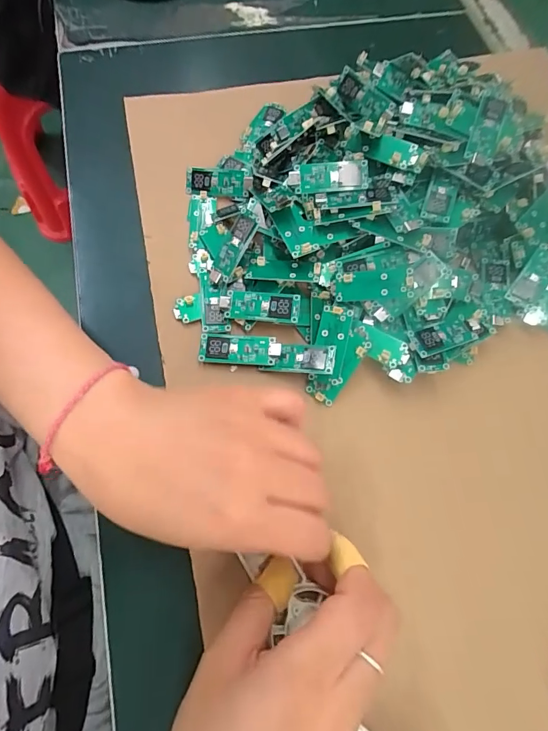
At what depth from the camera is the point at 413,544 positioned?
259 mm

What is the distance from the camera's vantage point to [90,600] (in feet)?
0.91

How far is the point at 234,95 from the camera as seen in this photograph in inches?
13.38

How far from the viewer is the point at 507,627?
0.797ft

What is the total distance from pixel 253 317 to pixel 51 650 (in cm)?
20.0

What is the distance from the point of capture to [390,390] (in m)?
0.27

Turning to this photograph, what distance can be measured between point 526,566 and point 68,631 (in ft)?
0.87

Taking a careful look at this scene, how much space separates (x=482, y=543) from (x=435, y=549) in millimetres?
27

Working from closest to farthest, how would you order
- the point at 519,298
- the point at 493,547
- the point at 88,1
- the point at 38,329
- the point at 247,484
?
the point at 247,484, the point at 38,329, the point at 493,547, the point at 519,298, the point at 88,1

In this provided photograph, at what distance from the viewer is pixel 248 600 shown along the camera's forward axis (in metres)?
0.21

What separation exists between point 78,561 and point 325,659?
183mm

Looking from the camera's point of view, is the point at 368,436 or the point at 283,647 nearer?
the point at 283,647

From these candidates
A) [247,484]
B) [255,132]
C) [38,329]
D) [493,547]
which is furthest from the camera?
[255,132]

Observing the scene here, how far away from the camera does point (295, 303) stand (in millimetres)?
269

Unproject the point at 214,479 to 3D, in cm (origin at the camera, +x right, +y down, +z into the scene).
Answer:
(-2.3, 4.4, 17.0)

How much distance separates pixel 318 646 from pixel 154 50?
0.45m

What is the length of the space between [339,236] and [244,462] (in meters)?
0.16

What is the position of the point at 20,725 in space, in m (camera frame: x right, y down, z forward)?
(-0.108, 0.151, 0.192)

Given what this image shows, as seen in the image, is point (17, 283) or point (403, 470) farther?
point (403, 470)

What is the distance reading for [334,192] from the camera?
0.27 m

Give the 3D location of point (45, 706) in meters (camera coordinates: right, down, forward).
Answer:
(-0.106, 0.156, 0.210)

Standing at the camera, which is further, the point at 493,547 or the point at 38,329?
the point at 493,547

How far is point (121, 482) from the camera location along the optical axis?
0.18 meters
